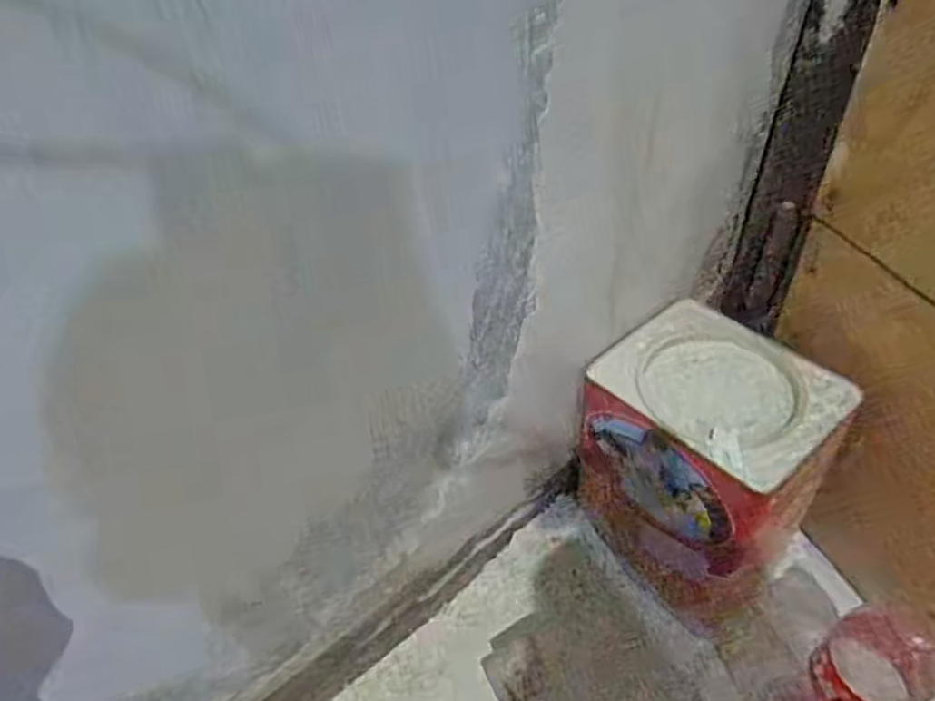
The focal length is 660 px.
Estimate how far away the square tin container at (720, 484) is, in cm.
56.6
